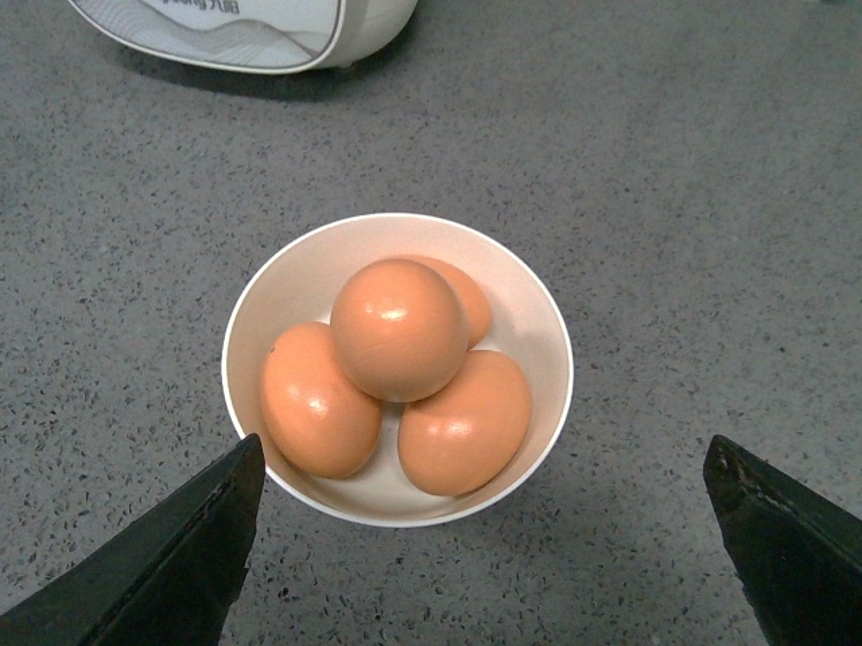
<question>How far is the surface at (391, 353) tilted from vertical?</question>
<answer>About 39 deg.</answer>
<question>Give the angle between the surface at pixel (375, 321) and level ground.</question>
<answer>About 37 deg.</answer>
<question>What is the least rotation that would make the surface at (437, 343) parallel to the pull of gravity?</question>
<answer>About 35 deg.</answer>
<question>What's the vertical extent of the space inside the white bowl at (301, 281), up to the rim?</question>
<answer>About 37 mm.</answer>
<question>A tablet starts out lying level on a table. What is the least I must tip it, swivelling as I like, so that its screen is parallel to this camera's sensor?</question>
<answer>About 32 deg.</answer>
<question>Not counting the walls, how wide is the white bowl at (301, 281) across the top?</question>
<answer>About 114 mm.</answer>
